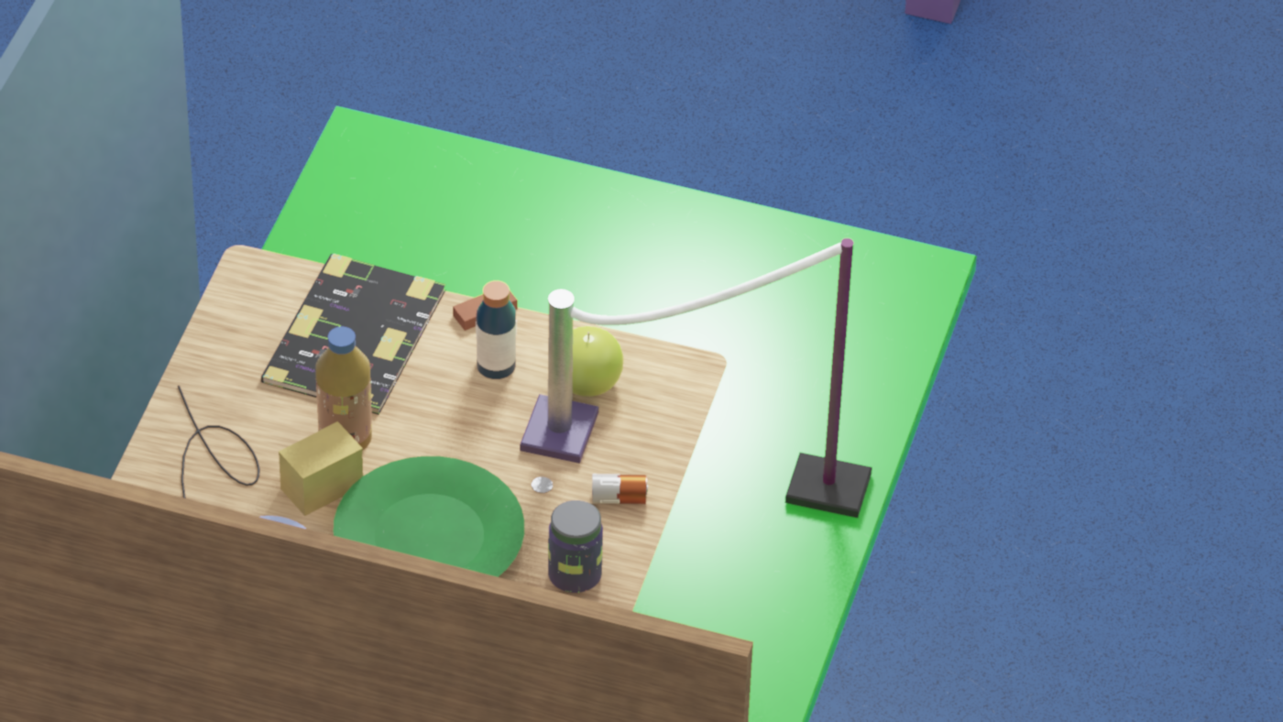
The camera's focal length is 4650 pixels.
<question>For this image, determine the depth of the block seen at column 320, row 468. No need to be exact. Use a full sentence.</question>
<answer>The camera depth at the block seen at column 320, row 468 is 17 feet.</answer>
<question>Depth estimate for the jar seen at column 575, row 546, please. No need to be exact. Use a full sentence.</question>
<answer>From where the picture was taken, the jar seen at column 575, row 546 is about 17 feet away.</answer>
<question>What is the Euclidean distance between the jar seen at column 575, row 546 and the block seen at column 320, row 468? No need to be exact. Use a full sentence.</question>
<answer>The vector from the jar seen at column 575, row 546 to the block seen at column 320, row 468 has a length of 1 foot.</answer>
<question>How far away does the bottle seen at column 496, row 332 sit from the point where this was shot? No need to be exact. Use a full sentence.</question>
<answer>The distance between the lens and the bottle seen at column 496, row 332 is 17 feet.</answer>
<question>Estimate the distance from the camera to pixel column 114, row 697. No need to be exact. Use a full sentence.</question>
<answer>The estimated depth of pixel column 114, row 697 from the camera is 16 feet.</answer>
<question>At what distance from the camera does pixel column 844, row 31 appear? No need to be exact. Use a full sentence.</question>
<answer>The camera depth at pixel column 844, row 31 is 23 feet.</answer>
